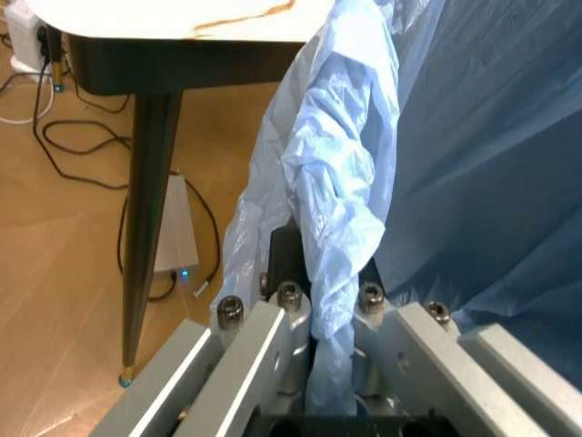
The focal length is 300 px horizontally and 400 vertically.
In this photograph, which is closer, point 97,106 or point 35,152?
point 35,152

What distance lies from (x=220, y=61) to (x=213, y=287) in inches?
29.66

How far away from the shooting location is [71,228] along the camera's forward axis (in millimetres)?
820

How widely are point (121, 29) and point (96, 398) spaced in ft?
2.479

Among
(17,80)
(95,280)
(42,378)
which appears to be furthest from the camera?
(17,80)

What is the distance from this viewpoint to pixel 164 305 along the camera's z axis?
84.2cm

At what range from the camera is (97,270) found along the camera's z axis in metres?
0.807

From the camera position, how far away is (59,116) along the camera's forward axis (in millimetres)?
929

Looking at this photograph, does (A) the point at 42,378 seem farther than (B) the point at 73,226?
No

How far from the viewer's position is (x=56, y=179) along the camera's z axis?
0.855 metres

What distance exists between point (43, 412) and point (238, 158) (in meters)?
0.792

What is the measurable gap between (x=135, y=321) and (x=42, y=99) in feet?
2.482

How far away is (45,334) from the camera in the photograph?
71.0 centimetres

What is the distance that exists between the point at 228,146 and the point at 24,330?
73.5 cm

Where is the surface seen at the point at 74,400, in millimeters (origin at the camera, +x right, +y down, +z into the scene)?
(-500, 309, 684)

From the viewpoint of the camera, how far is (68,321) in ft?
2.420

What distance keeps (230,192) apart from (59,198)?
505mm

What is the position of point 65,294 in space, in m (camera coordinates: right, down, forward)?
(-0.577, 0.139, 0.755)

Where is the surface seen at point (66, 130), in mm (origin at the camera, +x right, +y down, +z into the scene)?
(-699, -216, 921)

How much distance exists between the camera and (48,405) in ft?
2.175

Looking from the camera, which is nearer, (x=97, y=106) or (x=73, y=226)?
(x=73, y=226)

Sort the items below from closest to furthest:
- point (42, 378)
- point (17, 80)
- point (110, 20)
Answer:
point (110, 20) < point (42, 378) < point (17, 80)

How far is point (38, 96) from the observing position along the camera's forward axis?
0.928 meters
